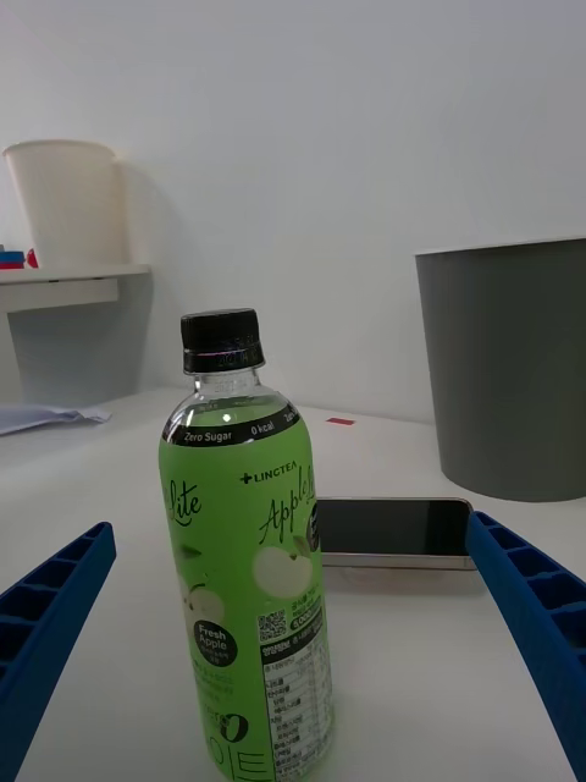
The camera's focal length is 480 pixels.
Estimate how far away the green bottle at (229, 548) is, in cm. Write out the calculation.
Actual size ≈ 5.9 cm
Edges: (173, 554), (319, 540)
Apparent size = sqrt((319 - 173)^2 + (554 - 540)^2) = 147 px
Depth = focal length * actual size / apparent size = 480 * 5.9 / 147 = 19.3 cm
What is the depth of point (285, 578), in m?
0.18
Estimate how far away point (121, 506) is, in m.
0.50
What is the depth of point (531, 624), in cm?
10.8
